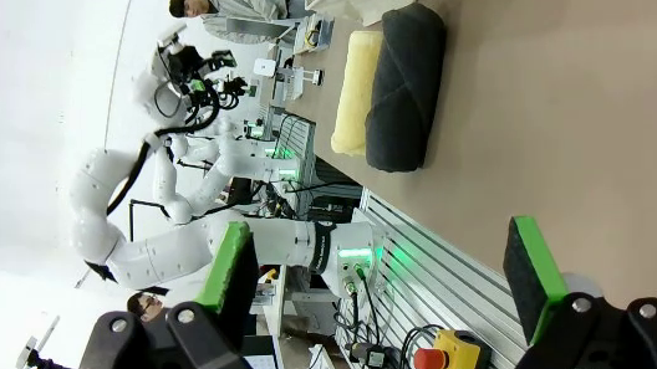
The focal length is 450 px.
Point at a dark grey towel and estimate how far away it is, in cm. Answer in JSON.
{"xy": [407, 75], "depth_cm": 56.3}
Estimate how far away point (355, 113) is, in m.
0.74
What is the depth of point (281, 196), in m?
2.18
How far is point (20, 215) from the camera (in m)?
3.92
